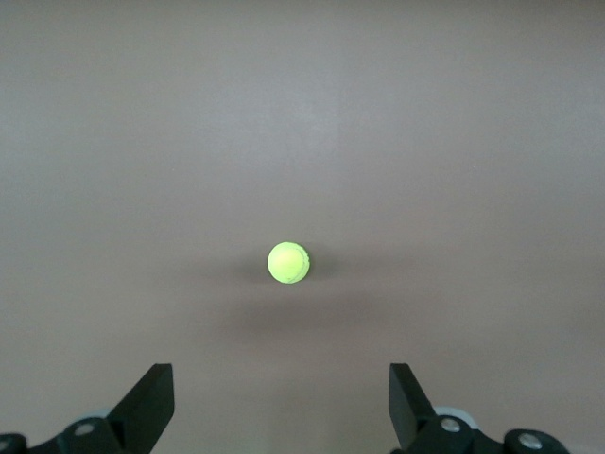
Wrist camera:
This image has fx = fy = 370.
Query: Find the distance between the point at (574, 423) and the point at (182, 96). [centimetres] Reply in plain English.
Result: Between the point at (574, 423) and the point at (182, 96), the distance is 89.2 centimeters.
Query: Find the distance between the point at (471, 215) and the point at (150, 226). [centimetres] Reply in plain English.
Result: Between the point at (471, 215) and the point at (150, 226), the distance is 53.4 centimeters.
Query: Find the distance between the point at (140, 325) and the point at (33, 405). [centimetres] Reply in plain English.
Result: Between the point at (140, 325) and the point at (33, 405), the distance is 24.8 centimeters.
